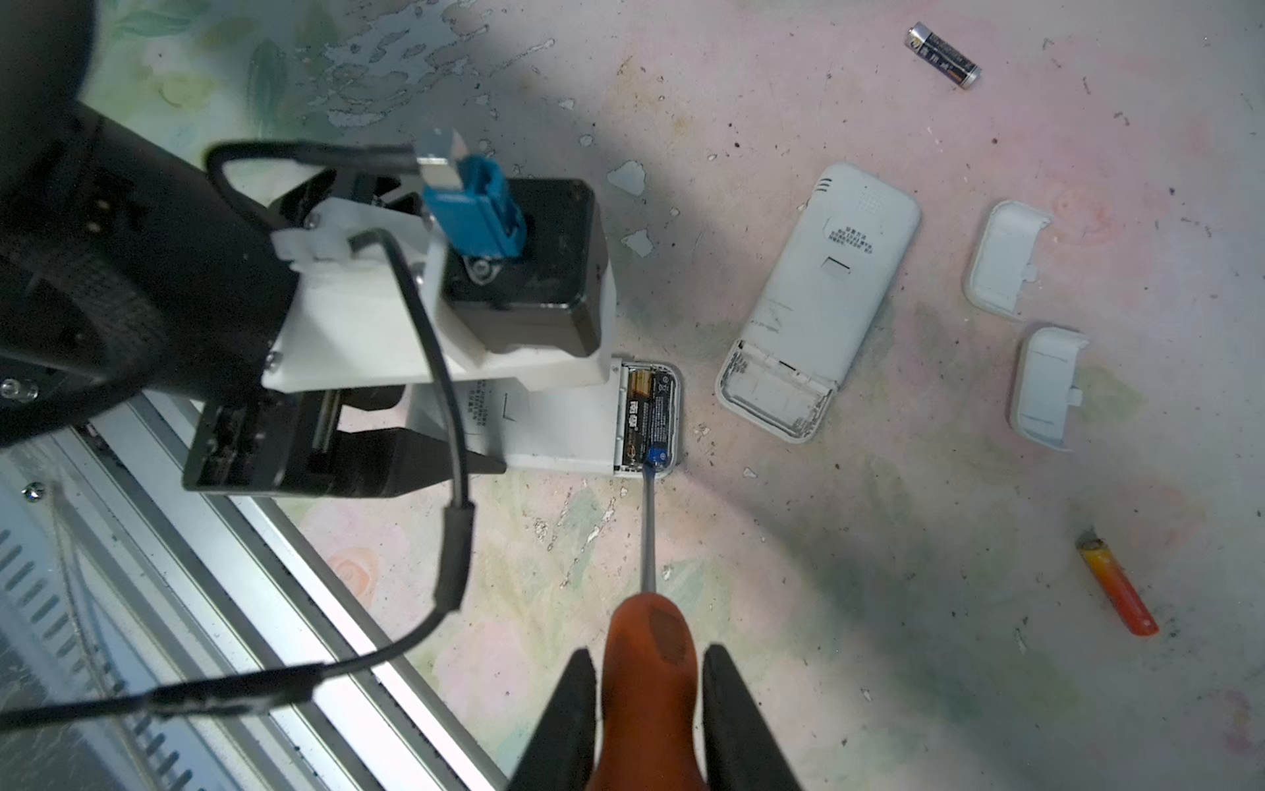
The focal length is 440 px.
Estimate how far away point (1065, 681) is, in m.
0.216
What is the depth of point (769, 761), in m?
0.064
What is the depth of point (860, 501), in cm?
22.6
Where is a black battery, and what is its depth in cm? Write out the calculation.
Location: (943, 47)
Opposite edges: (909, 31), (975, 81)
Apparent size = √((975 − 909)² + (81 − 31)²) = 83 px
Physical size ≈ 4.4 cm
Distance = focal length × physical size ÷ apparent size = 440 × 4.4 ÷ 83 = 23.3 cm
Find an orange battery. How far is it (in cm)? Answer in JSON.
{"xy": [1117, 587], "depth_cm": 21.2}
